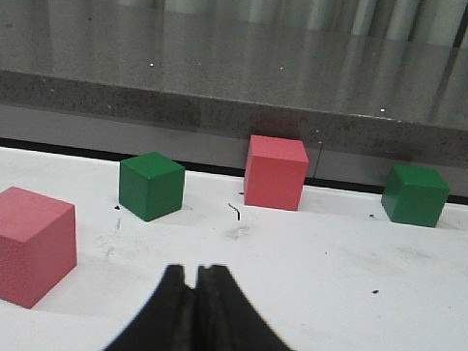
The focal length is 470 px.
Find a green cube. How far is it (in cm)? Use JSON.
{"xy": [150, 184], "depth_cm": 45.4}
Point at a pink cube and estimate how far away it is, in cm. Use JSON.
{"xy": [16, 245], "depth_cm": 32.6}
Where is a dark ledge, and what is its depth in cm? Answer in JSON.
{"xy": [202, 97], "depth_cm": 54.6}
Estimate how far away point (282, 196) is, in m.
0.52
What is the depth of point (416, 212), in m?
0.52
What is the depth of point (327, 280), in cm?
42.0
